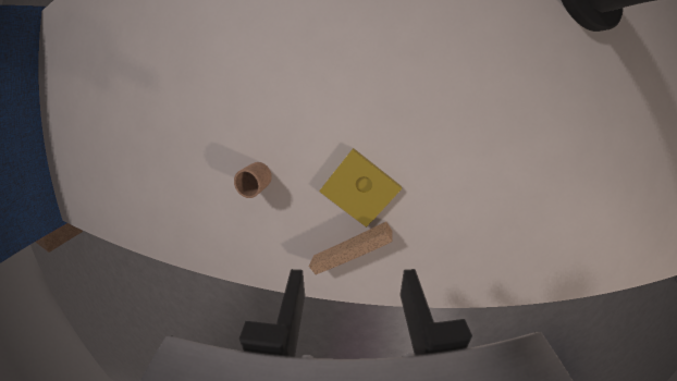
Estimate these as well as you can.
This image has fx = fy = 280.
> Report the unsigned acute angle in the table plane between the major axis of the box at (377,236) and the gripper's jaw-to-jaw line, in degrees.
roughly 33 deg
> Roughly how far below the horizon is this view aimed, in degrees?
roughly 67 deg
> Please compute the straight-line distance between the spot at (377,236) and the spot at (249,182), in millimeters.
roughly 149 mm
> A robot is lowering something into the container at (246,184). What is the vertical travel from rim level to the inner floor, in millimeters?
roughly 25 mm
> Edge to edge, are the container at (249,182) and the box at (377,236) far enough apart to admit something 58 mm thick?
yes
